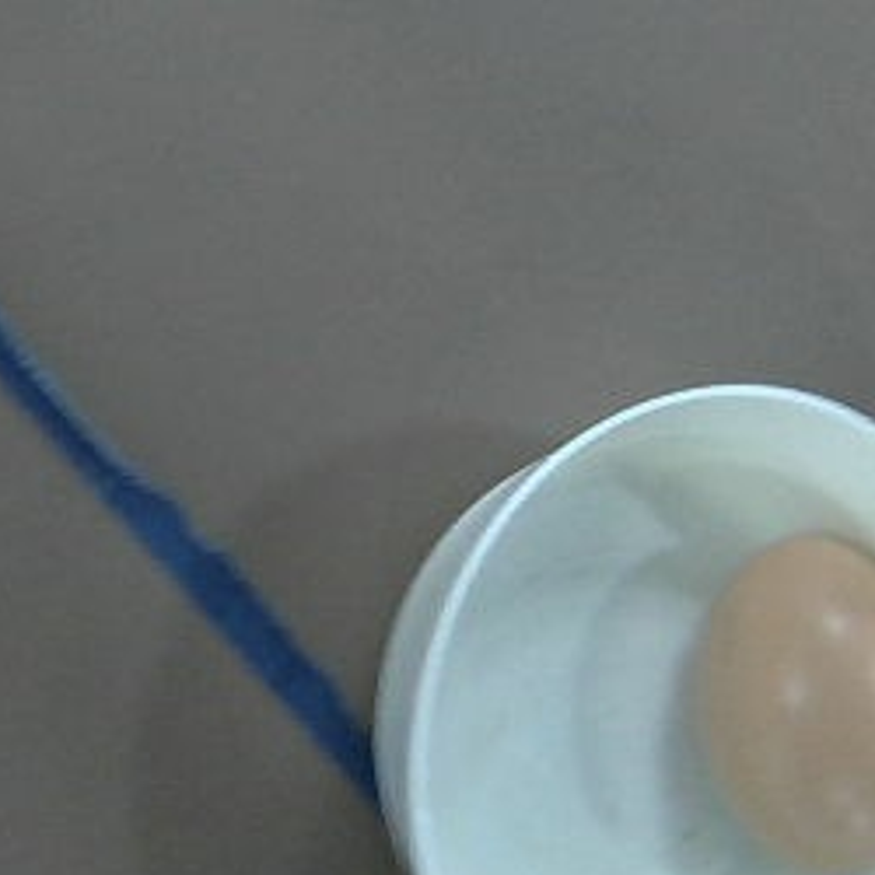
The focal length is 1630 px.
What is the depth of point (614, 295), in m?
0.330
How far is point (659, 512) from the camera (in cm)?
31.4
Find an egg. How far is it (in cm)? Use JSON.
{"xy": [817, 656], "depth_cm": 30.7}
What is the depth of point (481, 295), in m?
0.322
